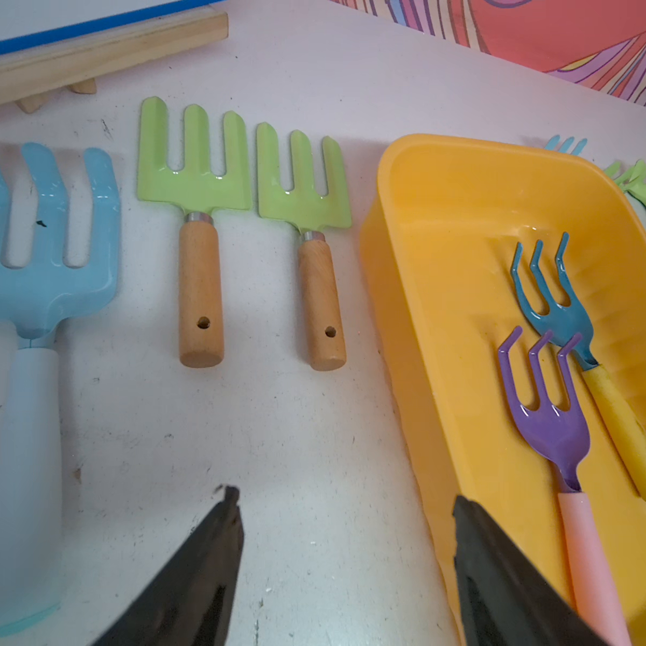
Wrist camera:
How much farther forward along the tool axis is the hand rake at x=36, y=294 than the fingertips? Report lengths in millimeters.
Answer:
104 millimeters
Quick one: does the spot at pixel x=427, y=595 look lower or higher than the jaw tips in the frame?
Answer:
lower
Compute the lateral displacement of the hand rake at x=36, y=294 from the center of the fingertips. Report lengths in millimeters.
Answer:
154 millimeters left
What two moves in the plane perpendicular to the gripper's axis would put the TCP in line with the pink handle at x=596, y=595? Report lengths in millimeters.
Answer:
158 millimeters right, 158 millimeters down
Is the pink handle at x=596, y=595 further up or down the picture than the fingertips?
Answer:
down
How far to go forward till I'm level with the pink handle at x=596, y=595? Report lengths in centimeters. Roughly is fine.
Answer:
6 centimeters
